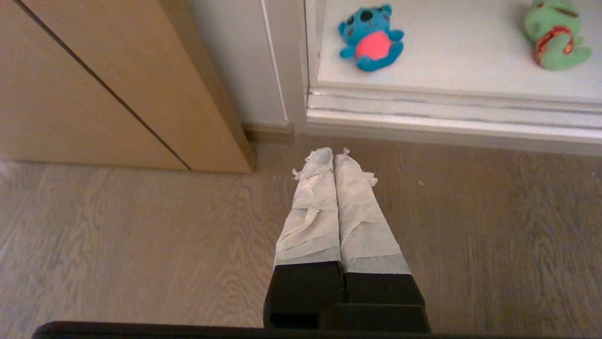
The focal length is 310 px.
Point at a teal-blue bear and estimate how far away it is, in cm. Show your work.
Position in the image: (371, 39)
Endpoints: (339, 53), (389, 29)
Span in pixels = sqrt((389 - 339)^2 + (53 - 29)^2) = 55 px
Physical span ≈ 12.5 cm
Depth = focal length * physical span / span in pixels = 310 * 12.5 / 55 = 70.5 cm
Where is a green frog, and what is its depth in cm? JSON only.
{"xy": [555, 35], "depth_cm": 67.8}
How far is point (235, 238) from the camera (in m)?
0.695
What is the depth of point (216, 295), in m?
0.652
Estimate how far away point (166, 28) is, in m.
0.338
